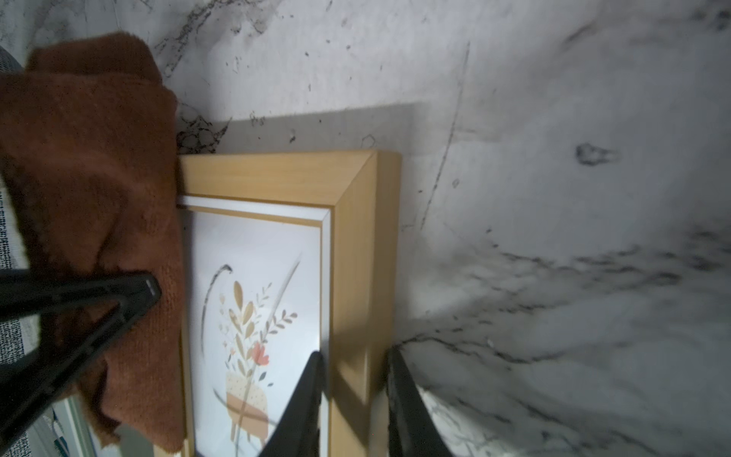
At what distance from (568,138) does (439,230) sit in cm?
3.8

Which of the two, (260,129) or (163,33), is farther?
(163,33)

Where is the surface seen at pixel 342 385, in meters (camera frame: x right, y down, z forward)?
(-0.004, 0.051, 0.086)

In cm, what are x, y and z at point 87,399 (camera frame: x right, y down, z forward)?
(-12.5, 7.7, 11.9)

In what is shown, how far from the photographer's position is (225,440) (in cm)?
14.1

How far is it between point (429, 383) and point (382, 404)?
0.68 inches

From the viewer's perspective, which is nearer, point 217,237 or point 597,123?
point 597,123

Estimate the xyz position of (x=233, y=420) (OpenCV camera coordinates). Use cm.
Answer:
(-6.4, 9.8, 13.5)

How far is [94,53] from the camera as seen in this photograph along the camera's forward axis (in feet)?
0.343

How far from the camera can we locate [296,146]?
100 millimetres

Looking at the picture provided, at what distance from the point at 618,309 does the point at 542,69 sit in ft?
0.188

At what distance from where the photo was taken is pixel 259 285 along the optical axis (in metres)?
0.114

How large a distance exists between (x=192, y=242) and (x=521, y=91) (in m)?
0.150

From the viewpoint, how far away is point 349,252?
8.0 cm

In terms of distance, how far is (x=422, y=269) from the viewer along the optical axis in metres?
0.084

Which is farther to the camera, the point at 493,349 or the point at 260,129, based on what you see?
the point at 260,129

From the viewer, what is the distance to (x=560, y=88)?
0.202 feet

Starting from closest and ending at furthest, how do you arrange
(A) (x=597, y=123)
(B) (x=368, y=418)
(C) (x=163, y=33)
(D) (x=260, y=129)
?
1. (A) (x=597, y=123)
2. (B) (x=368, y=418)
3. (D) (x=260, y=129)
4. (C) (x=163, y=33)

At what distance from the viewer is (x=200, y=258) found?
133 mm

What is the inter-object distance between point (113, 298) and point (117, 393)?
0.149 ft

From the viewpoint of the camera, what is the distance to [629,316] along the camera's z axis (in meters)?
0.061

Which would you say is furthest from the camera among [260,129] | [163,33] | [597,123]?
[163,33]

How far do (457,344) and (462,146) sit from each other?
5.7 centimetres
